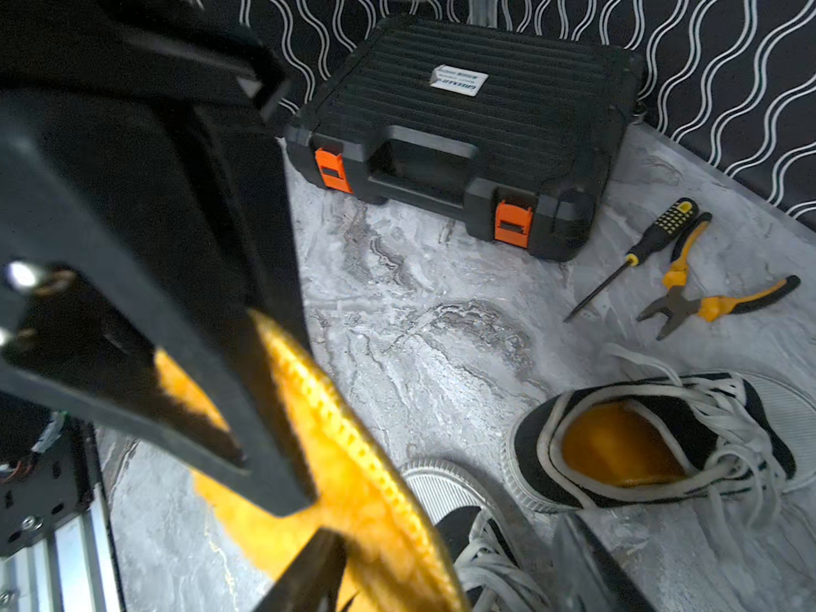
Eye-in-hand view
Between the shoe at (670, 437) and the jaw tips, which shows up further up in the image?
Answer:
the shoe at (670, 437)
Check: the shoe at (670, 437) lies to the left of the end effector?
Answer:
no
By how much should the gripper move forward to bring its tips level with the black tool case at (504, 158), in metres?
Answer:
about 0.352 metres
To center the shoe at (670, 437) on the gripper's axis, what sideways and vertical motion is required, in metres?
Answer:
0.151 metres right, 0.095 metres down
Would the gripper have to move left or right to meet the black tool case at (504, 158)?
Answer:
right
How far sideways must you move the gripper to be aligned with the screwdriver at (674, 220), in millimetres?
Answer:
231 millimetres right
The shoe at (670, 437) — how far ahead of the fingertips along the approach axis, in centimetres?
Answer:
about 14.0 centimetres
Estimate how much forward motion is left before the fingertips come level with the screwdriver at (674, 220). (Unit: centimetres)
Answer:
about 33.7 centimetres
